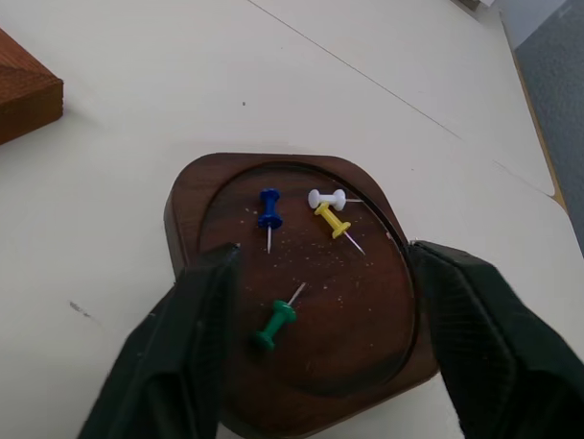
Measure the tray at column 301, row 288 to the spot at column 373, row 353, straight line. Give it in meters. 0.034
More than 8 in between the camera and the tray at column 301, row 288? No
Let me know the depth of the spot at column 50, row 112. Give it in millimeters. 122
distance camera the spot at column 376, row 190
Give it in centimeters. 18.3
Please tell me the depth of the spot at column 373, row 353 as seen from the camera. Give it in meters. 0.133
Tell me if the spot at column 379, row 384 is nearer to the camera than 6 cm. No
